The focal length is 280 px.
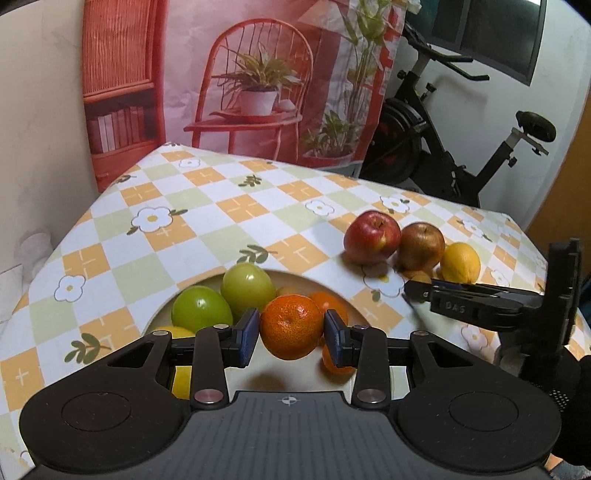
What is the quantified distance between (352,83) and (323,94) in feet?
0.545

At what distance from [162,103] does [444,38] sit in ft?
5.359

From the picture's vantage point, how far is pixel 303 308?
0.147 m

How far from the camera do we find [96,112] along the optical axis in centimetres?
48.9

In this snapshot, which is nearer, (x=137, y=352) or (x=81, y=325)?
(x=137, y=352)

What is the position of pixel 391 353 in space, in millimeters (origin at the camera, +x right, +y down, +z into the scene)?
(38, 39, 95)

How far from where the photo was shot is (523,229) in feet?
3.559

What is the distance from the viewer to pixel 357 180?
0.518 m

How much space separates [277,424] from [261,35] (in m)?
0.894

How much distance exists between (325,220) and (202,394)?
0.338 meters

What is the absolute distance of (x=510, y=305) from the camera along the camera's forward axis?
164 millimetres

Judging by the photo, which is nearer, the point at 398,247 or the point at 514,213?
the point at 398,247

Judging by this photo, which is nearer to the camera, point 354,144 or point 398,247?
point 398,247

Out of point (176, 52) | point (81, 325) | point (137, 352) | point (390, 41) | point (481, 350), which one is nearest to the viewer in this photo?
point (137, 352)

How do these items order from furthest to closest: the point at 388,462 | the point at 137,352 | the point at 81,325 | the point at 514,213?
the point at 514,213 → the point at 81,325 → the point at 137,352 → the point at 388,462

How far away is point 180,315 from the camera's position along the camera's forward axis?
187 millimetres

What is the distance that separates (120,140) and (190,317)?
2.078 feet

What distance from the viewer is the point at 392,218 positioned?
308 millimetres

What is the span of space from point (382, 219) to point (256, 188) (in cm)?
20.7

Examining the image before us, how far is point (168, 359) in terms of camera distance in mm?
86

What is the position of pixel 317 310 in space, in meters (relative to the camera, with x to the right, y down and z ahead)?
(0.015, 0.034, 0.151)

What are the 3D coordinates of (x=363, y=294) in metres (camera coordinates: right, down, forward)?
(0.079, 0.048, 0.289)

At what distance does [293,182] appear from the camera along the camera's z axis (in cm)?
45.3
